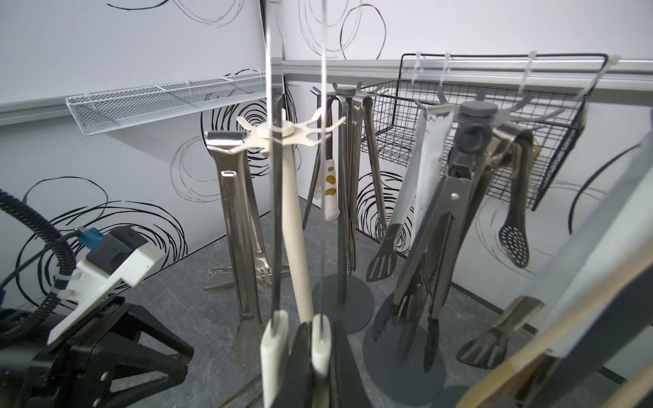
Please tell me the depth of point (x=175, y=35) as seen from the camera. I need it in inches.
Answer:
That's 20.5 inches.
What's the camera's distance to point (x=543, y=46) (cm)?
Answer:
Roughly 31.8 centimetres from the viewpoint.
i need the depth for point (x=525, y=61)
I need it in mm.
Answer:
I'd estimate 311 millimetres.
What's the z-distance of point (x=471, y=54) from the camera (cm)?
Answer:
The depth is 37.9 centimetres.
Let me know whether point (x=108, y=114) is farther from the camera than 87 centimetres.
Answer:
no
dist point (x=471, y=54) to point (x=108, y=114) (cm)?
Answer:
approx 67.2 centimetres
